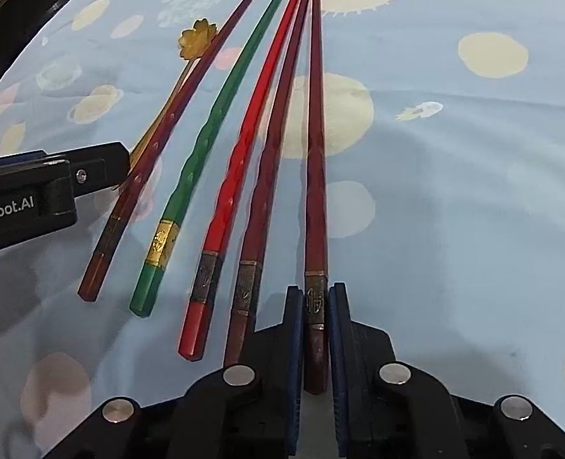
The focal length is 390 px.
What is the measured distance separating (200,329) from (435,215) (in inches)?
3.64

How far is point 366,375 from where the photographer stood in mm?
77

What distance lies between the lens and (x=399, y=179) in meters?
0.142

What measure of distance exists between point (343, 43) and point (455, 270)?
12.9 centimetres

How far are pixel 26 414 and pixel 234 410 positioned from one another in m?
0.143

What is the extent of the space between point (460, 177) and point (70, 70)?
0.288m

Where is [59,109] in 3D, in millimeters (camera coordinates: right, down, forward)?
(-160, -81, 236)

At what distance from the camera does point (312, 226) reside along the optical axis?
0.464 feet

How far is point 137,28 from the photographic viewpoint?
10.10 inches

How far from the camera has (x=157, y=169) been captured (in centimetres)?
17.9

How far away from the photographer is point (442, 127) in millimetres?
146

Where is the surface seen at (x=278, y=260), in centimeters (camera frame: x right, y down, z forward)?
(-0.2, 1.1, 14.1)

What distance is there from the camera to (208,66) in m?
0.204

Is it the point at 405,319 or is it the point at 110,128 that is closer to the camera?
the point at 405,319

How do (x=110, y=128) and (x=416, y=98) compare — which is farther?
(x=110, y=128)

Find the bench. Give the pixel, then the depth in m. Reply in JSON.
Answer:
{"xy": [505, 171], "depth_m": 0.129}

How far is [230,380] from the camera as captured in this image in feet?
0.243

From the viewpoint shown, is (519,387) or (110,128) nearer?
(519,387)
